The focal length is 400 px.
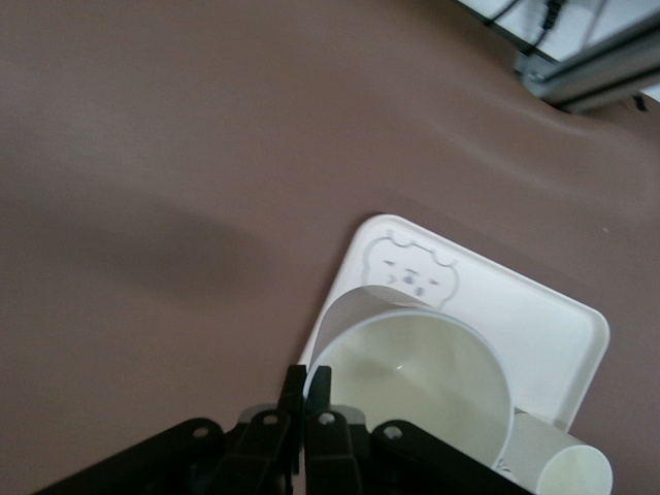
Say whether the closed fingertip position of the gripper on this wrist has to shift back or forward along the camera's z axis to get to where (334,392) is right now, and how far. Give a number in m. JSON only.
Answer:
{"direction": "forward", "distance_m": 0.041}

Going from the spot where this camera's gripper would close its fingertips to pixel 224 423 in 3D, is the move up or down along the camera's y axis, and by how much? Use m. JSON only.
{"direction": "down", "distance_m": 0.101}

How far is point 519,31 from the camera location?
392mm

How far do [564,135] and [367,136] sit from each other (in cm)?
21.1

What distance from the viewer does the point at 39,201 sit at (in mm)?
335

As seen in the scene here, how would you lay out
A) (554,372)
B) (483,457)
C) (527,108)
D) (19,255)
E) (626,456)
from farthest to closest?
(626,456)
(554,372)
(527,108)
(19,255)
(483,457)

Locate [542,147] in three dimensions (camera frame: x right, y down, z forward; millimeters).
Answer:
(216, -107, 409)

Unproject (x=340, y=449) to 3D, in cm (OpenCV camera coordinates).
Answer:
(0.2, 4.9, 9.9)

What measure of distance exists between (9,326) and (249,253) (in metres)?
0.21

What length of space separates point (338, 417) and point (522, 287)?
0.35m

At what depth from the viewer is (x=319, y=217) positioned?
1.235ft

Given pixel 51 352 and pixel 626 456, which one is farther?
pixel 626 456

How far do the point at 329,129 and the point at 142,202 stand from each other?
179 mm

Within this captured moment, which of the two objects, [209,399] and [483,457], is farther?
[209,399]

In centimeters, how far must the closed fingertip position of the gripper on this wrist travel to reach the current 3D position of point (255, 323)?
22.0

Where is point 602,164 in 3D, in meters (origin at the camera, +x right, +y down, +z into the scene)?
(0.287, -0.093, 0.423)

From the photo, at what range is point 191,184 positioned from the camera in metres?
0.35

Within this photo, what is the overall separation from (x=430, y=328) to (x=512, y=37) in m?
0.34

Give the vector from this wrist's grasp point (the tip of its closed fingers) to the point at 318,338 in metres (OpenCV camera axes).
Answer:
(0.004, -0.024, 0.011)

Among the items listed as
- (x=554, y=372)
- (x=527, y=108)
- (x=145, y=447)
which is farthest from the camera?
(x=554, y=372)

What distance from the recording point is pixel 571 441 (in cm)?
37.0

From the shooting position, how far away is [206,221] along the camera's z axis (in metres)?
0.36

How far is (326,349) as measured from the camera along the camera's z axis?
0.15 metres

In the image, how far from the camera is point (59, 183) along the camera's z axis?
33.6 centimetres

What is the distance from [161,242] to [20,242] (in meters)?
0.11

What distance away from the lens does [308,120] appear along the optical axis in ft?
1.20

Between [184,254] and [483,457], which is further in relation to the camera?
[184,254]
